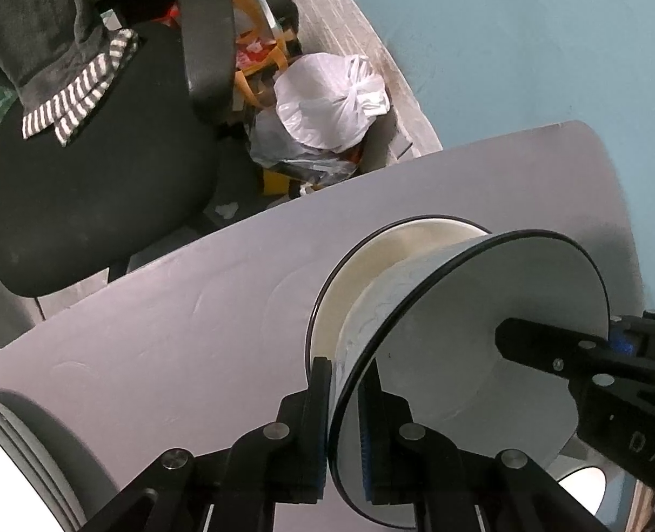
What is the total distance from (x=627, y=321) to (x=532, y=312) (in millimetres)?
54

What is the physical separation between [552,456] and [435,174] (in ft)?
0.54

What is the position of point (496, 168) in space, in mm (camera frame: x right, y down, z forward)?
(111, -66, 194)

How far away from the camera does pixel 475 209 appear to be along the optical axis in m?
0.19

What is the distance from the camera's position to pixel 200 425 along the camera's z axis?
167 millimetres

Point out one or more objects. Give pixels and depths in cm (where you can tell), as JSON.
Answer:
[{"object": "cream bowl", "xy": [383, 289]}, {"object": "grey table", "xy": [172, 328], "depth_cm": 16.8}]

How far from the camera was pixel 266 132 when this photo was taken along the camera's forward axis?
1.916 ft

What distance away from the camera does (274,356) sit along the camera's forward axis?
17.4 centimetres

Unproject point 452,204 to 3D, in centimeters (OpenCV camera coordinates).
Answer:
(7.5, -3.8, 18.9)

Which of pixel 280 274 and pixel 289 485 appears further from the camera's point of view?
pixel 280 274

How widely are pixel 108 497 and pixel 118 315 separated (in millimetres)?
140

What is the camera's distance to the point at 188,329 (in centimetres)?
16.9

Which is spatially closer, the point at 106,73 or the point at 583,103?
the point at 583,103

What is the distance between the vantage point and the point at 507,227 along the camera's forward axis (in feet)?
0.63

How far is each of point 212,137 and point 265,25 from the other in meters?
0.32

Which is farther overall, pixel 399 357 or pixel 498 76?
pixel 498 76

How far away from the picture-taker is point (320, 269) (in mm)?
179

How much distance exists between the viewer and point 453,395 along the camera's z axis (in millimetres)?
130
